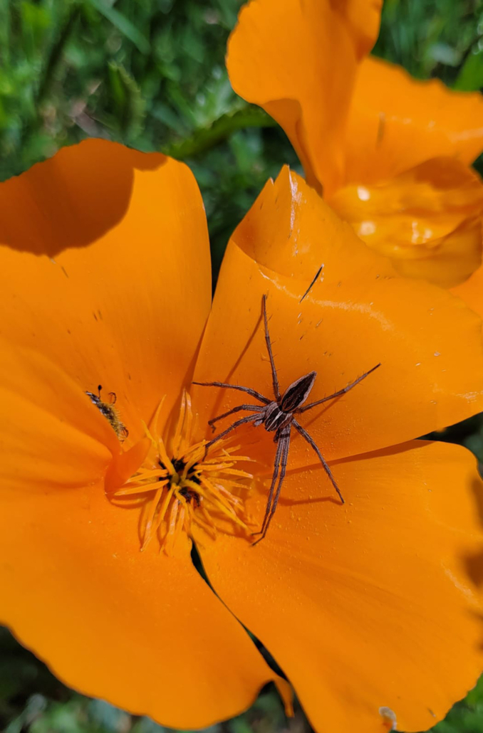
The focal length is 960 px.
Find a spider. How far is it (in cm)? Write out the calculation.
Position in the image: (279, 420)
Opposite edges: (261, 539), (266, 295)
Size in the image = sqrt((266 - 261)^2 + (539 - 295)^2) = 244 px
Actual size: about 3.2 cm
Distance from the camera = focal length * actual size / size in the image = 960 * 3.2 / 244 = 12.6 cm
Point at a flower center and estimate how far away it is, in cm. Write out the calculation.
Position in the image: (187, 484)
Opposite edges: (183, 395), (190, 536)
Size in the image = sqrt((190 - 183)^2 + (536 - 395)^2) = 141 px
Actual size: about 1.8 cm
Distance from the camera = focal length * actual size / size in the image = 960 * 1.8 / 141 = 12.3 cm
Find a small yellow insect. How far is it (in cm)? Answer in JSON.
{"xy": [110, 413], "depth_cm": 11.7}
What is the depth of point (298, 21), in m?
0.120
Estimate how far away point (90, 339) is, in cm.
11.2
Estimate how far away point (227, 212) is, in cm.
16.1
